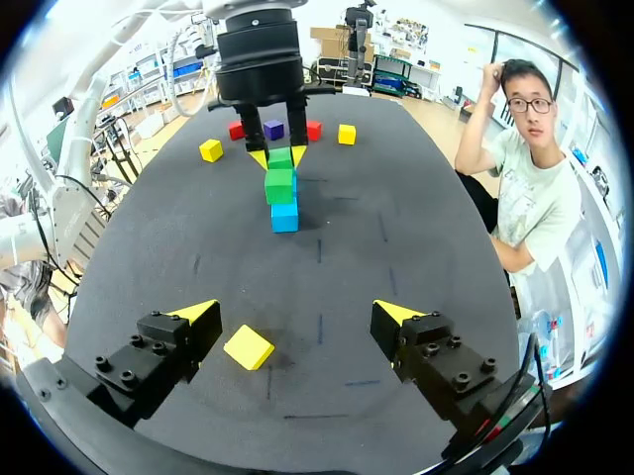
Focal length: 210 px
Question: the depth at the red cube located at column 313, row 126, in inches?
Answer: 14

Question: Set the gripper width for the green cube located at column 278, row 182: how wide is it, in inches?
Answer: 1

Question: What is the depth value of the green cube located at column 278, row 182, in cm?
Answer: 22

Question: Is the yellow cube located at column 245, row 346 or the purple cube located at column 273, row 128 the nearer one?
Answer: yellow cube

